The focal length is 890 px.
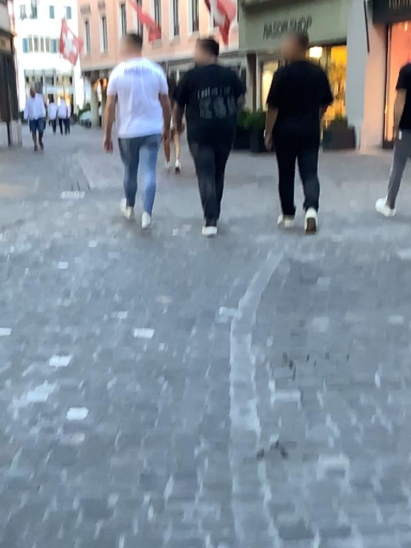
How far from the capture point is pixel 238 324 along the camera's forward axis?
4.94 m

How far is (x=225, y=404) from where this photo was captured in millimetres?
3660

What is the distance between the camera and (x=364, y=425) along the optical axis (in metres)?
3.37

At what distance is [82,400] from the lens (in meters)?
3.66

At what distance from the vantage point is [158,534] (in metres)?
2.51

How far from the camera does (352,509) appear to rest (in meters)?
2.66
